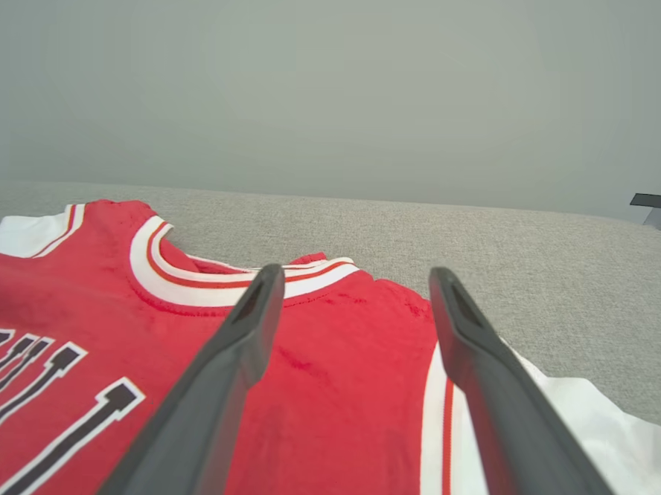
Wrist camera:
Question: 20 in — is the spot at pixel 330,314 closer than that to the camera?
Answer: Yes.

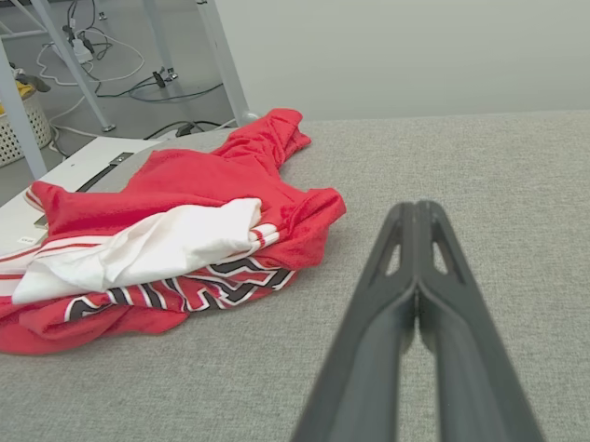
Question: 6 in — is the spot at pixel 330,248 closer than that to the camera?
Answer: No.

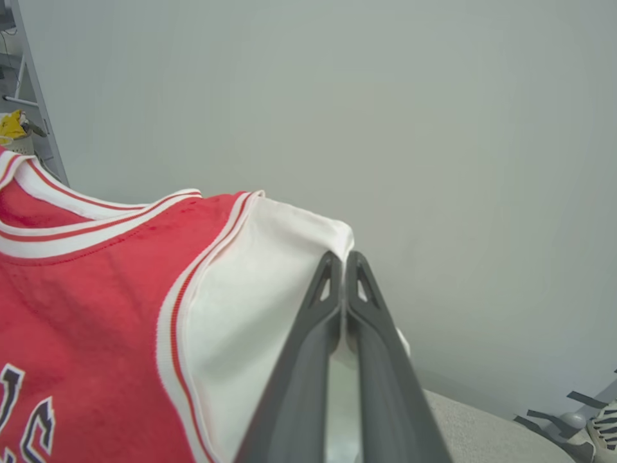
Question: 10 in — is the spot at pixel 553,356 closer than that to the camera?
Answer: No.

